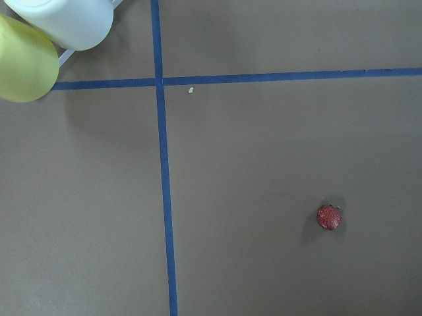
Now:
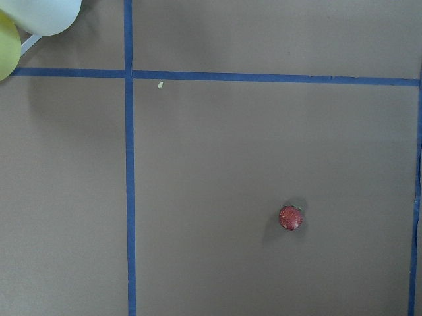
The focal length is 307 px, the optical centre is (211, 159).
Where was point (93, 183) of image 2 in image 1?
[130, 190]
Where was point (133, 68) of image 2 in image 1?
[163, 76]
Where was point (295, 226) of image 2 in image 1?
[335, 226]
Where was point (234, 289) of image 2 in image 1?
[274, 291]
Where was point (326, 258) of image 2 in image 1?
[367, 257]
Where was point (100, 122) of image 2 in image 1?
[134, 131]
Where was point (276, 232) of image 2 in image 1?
[314, 232]
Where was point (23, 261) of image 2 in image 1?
[68, 269]
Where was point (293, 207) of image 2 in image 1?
[331, 205]
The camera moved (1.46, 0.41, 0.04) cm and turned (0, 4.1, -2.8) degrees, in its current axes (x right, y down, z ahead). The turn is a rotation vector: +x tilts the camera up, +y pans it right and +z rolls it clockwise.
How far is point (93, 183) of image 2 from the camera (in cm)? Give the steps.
In image 1: (130, 190)
Lens distortion: small
With the camera's turn undone = (130, 190) rotated by (0, -4.1, 2.8) degrees = (105, 186)
Shift in x = 105 - 93 = 12 px
Pixels from centre = 105 - 211 = -106 px
Depth = (focal length * move right - pixels from centre * move ahead) / shift = (307 * 1.46 - (-106) * 0.04) / 12 = (448.22 - (-4.24)) / 12 = 452.46 / 12 = 37.7 cm
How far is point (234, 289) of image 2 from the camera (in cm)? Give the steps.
In image 1: (274, 291)
Lens distortion: small
With the camera's turn undone = (274, 291) rotated by (0, -4.1, 2.8) degrees = (245, 292)
Shift in x = 245 - 234 = 11 px
Pixels from centre = 245 - 211 = 34 px
Depth = (focal length * move right - pixels from centre * move ahead) / shift = (307 * 1.46 - 34 * 0.04) / 11 = (448.22 - 1.36) / 11 = 446.86 / 11 = 40.6 cm
